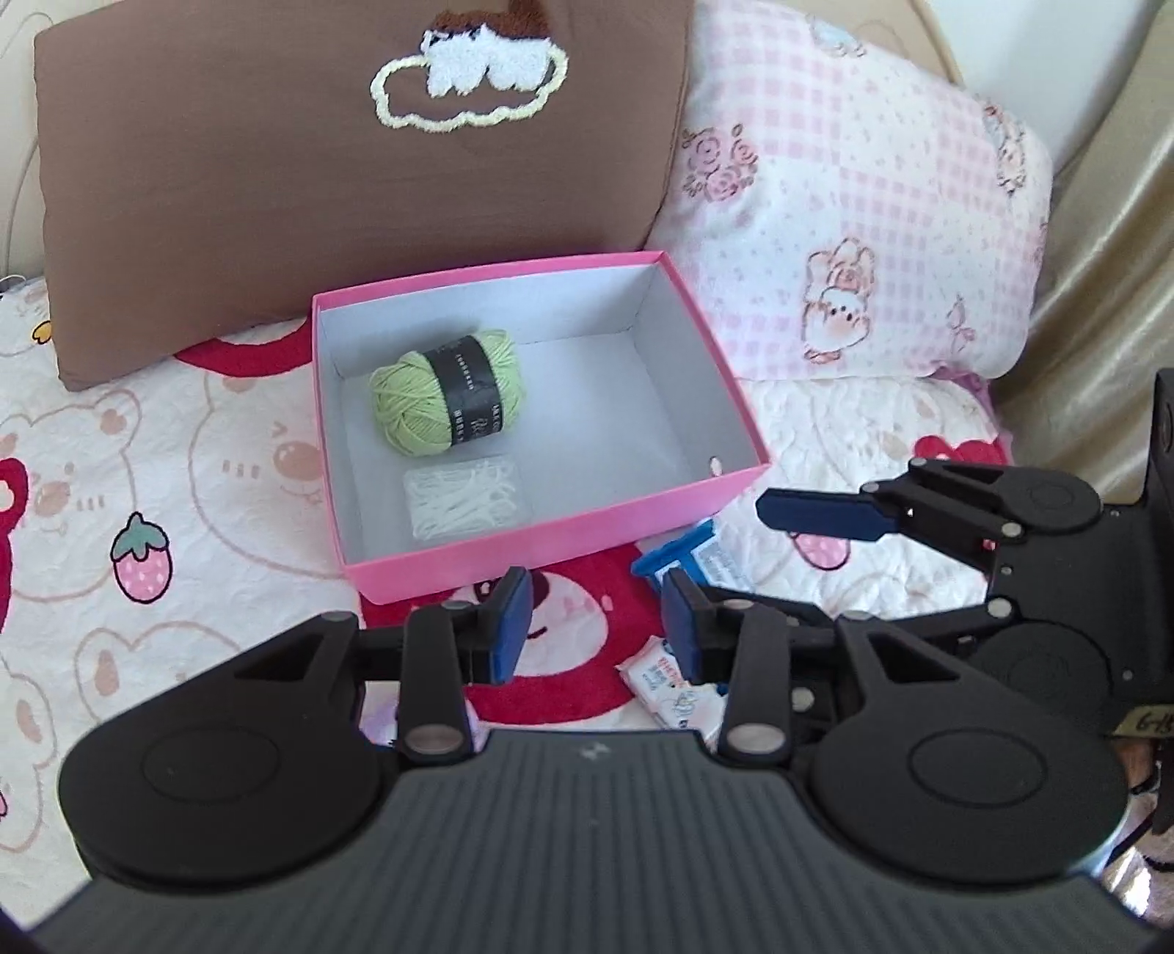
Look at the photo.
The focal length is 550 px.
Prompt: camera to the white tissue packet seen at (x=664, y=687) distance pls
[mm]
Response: About 358 mm

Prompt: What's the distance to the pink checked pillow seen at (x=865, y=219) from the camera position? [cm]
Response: About 47.7 cm

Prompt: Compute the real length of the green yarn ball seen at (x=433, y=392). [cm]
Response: About 11.5 cm

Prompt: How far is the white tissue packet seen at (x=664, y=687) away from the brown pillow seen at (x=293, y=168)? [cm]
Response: About 48.1 cm

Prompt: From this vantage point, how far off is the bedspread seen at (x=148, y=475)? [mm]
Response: About 350 mm

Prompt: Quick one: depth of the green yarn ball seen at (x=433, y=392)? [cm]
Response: About 37.0 cm

